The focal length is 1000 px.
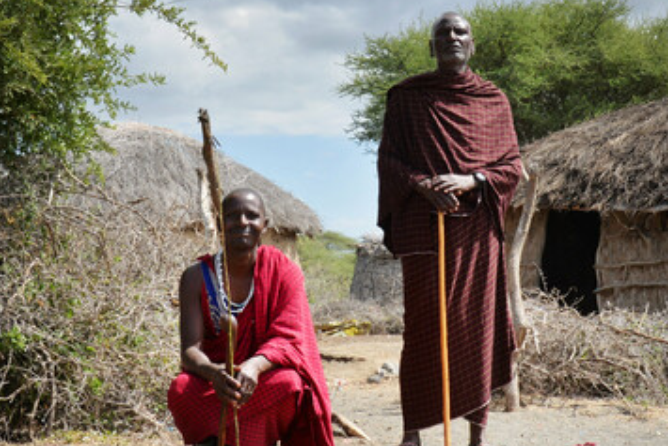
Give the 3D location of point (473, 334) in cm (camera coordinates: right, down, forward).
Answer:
(71, 56, 506)

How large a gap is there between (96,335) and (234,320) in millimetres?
2154

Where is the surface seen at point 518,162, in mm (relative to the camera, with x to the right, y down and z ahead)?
(986, -322, 5299)

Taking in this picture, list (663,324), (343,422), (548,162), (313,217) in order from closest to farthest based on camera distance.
(343,422)
(663,324)
(548,162)
(313,217)

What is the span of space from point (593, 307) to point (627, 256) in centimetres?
216

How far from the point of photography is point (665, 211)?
12.6m

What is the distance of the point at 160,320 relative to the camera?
6602mm

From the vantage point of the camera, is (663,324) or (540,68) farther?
(540,68)

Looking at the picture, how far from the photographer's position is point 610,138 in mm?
13741

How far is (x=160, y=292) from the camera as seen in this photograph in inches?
265

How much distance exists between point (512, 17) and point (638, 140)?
11.3 meters

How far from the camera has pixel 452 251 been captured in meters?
5.08

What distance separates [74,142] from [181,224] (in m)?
1.25

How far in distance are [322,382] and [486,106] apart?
66.5 inches

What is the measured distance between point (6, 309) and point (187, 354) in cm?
203

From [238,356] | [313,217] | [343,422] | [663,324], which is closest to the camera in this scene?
[238,356]

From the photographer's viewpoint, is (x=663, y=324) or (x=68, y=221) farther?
(x=663, y=324)

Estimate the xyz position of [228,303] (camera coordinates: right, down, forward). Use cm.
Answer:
(-47, 36, 454)

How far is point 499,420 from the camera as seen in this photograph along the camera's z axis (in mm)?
6729

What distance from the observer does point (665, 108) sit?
14422 mm

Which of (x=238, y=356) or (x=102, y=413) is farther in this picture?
(x=102, y=413)

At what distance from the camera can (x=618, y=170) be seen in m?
12.7

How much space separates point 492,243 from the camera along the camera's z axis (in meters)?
5.12
